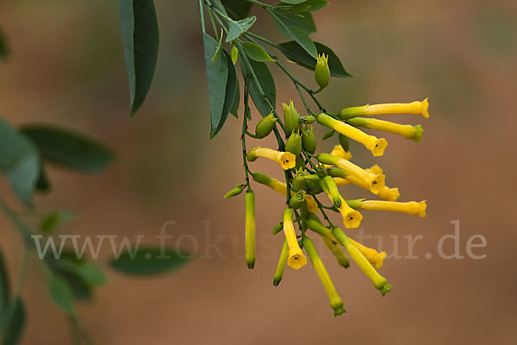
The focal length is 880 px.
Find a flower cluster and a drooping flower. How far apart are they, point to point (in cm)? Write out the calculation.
Flower cluster: pixel (326, 184), depth ≈ 34.9 cm
Drooping flower: pixel (387, 109), depth ≈ 36.5 cm
Gap in the image plane ≈ 4.1 cm
Depth gap = 36.5 − 34.9 = 1.6 cm
Straight-line distance = √(gap in the image plane² + depth gap²) = √(4.1² + 1.6²) = 4.4 cm
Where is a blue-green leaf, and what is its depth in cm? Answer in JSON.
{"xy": [215, 82], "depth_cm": 33.9}
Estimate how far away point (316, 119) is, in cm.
35.7
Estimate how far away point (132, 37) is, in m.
0.35
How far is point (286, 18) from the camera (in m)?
0.37
